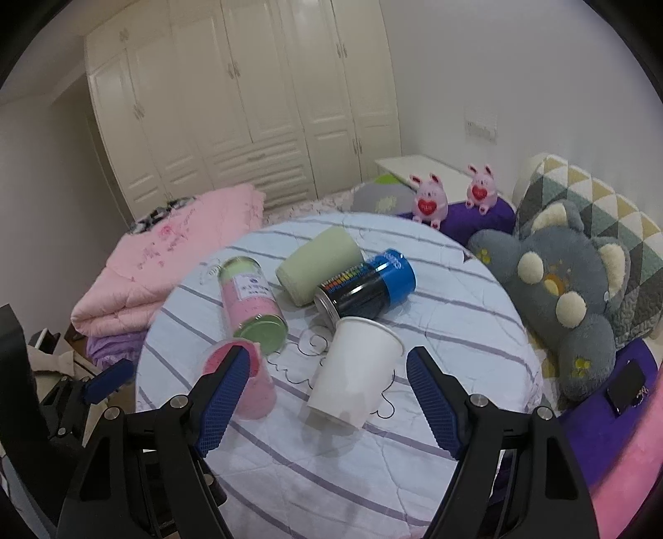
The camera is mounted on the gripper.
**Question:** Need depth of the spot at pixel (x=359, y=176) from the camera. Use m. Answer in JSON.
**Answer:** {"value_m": 2.019}

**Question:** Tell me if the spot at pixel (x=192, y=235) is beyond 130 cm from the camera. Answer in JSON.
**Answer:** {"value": false}

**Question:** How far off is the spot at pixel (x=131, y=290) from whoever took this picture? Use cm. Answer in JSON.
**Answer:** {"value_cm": 75.8}

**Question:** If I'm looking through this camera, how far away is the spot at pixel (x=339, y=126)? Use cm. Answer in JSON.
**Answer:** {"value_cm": 172.0}

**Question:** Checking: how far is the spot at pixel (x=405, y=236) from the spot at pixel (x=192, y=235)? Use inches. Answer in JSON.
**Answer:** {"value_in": 36.4}

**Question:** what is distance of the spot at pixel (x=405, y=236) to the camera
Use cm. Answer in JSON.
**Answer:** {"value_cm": 42.8}

